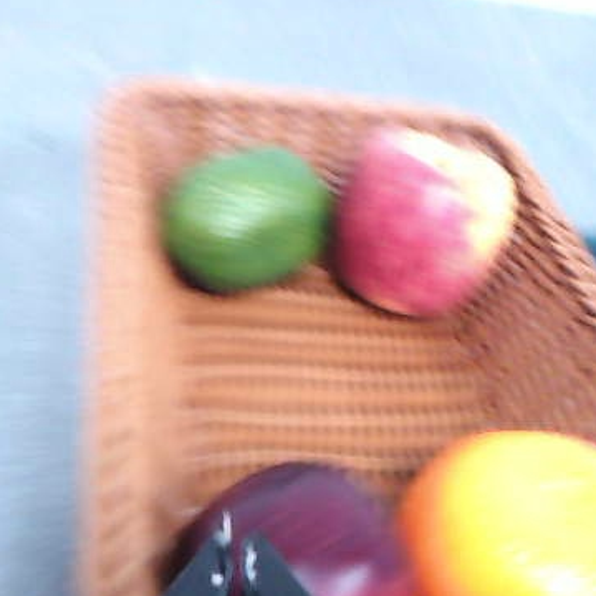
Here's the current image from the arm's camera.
Query: is the apple located at <426, 212> thinner than 0.028 m across
Result: No.
Query: How far is the apple located at <426, 212> from where the picture was taken? Answer in a sentence.
Result: From where the picture was taken, the apple located at <426, 212> is about 0.296 m away.
